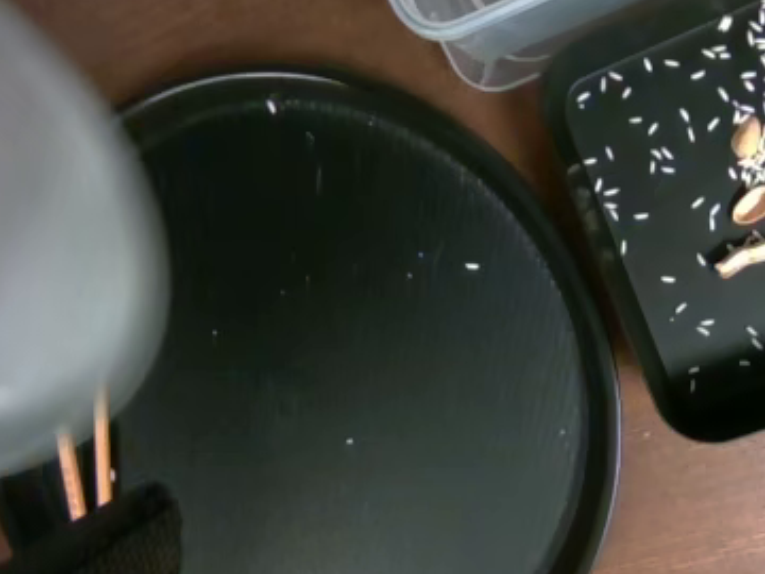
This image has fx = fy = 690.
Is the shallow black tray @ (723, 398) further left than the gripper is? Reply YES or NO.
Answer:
NO
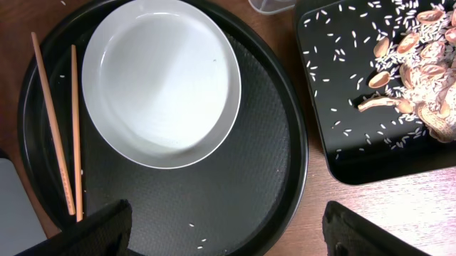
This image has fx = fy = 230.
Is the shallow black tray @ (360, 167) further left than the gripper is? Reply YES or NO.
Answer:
NO
